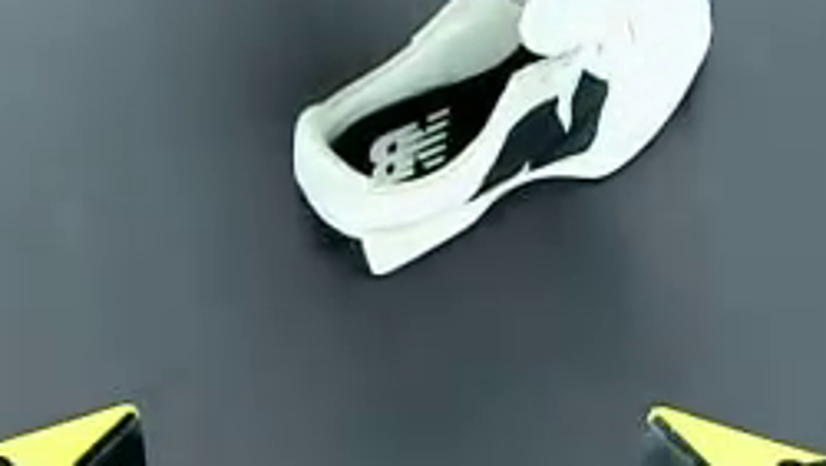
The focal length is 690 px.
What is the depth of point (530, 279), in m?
0.415
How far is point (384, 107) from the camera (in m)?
0.414
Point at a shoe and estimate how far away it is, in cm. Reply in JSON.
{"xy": [550, 80], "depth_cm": 36.3}
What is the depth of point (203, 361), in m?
0.419
